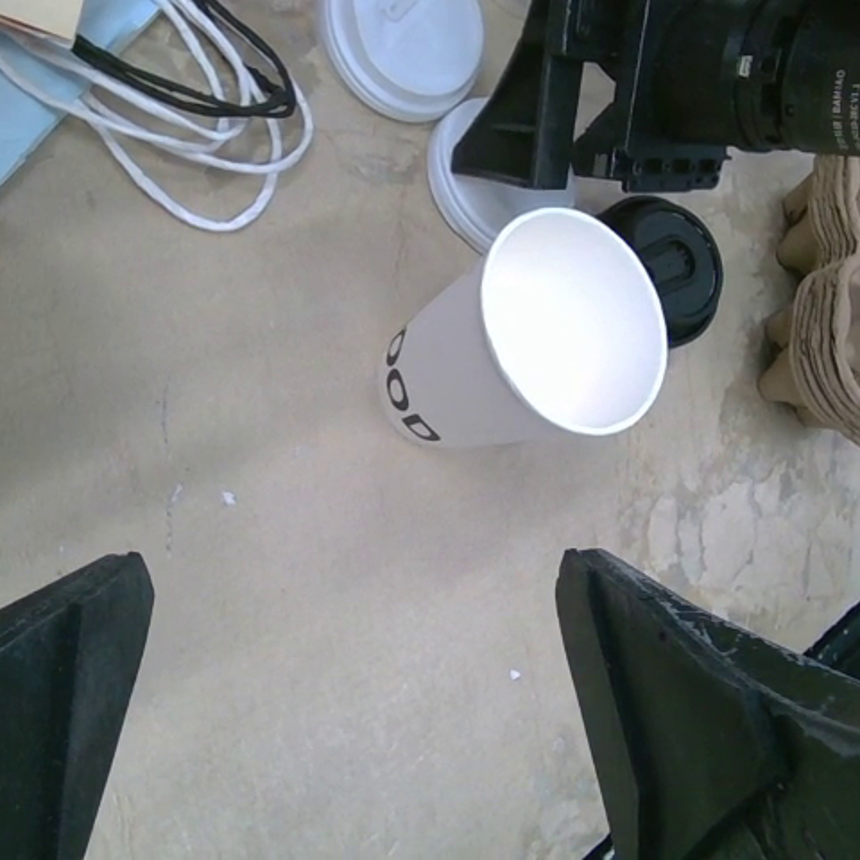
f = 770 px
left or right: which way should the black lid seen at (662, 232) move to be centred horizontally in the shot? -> left
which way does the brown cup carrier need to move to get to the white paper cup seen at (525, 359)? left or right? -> left
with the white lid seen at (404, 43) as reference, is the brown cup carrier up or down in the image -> down
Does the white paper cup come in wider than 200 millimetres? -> no
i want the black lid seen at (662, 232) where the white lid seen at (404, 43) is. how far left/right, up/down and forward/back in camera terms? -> left: 142 millimetres / up: 83 millimetres / back: 39 millimetres
